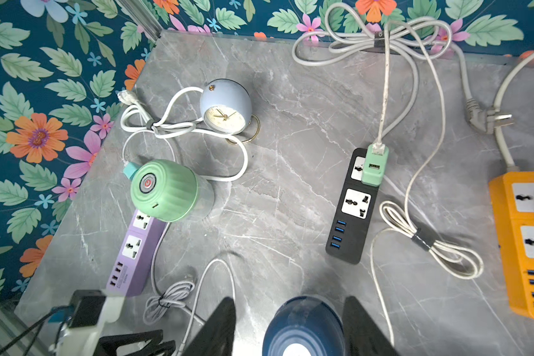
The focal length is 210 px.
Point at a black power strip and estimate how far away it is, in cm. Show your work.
Pixel: (352, 205)
Opposite edges: (339, 200), (372, 210)
Apparent size = sqrt((372 - 339)**2 + (210 - 200)**2) = 34 px
Real size ~ 4.7 cm
Distance from the camera = focal length * real size / apparent size = 210 * 4.7 / 34 = 29.0 cm
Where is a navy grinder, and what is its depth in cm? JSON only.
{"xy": [303, 341], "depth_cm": 20.6}
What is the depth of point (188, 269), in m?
0.38
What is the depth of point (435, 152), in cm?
32.7
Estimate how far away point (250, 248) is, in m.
0.36
